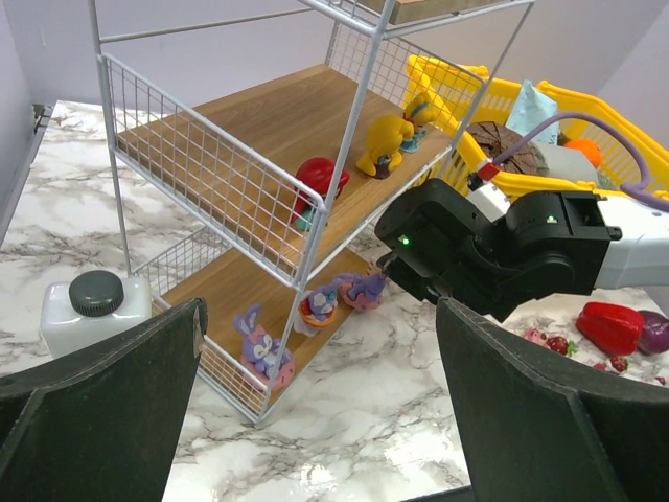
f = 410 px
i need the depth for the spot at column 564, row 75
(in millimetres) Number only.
924

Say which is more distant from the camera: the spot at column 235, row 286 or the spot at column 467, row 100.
spot at column 467, row 100

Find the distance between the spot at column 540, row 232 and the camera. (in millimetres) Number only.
303

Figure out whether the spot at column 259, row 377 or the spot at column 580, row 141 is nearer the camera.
spot at column 259, row 377

